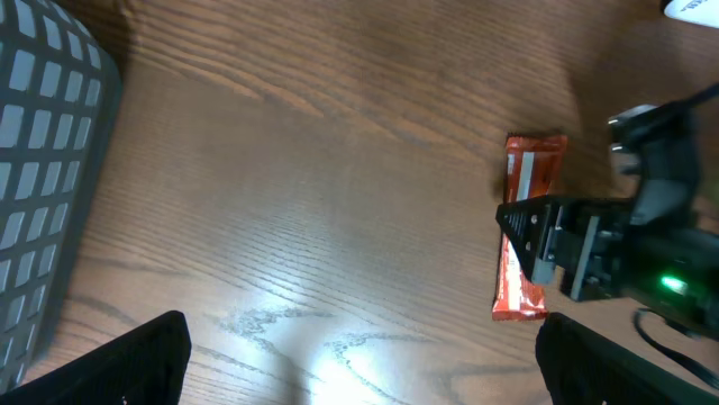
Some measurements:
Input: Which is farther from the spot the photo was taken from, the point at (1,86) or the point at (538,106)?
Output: point at (538,106)
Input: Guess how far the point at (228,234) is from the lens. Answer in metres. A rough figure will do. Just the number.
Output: 0.36
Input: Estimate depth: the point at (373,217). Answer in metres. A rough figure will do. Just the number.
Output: 0.36
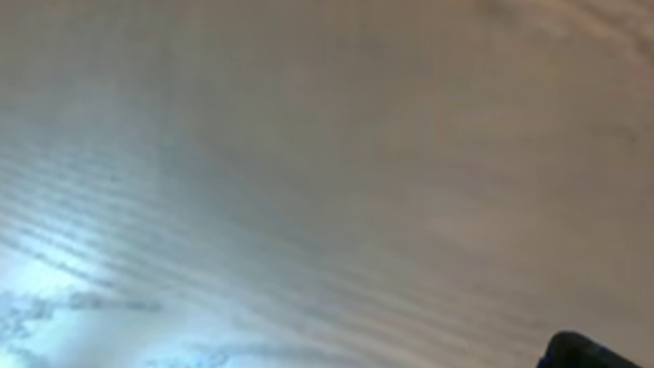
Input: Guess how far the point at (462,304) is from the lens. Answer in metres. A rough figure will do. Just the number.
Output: 0.39
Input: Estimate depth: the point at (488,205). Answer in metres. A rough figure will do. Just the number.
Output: 0.38
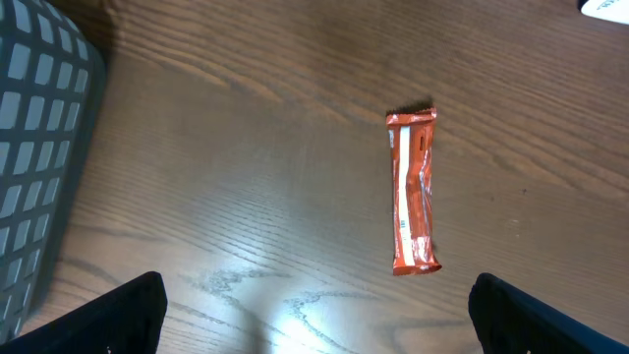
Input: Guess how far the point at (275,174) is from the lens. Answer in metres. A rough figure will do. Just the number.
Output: 0.35
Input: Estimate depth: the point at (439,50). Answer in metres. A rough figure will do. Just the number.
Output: 0.35
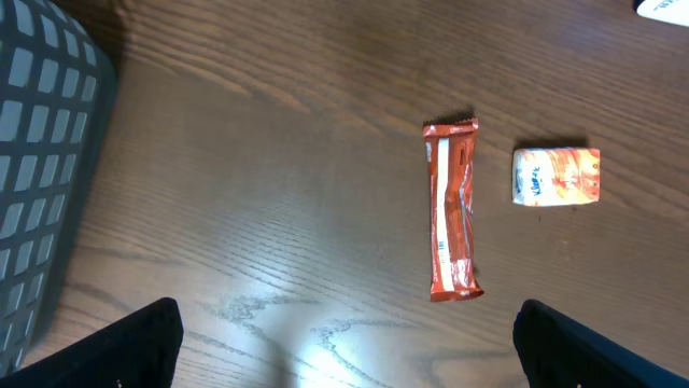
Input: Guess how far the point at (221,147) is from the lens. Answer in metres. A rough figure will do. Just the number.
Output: 0.35
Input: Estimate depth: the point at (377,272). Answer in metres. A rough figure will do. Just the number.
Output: 0.36
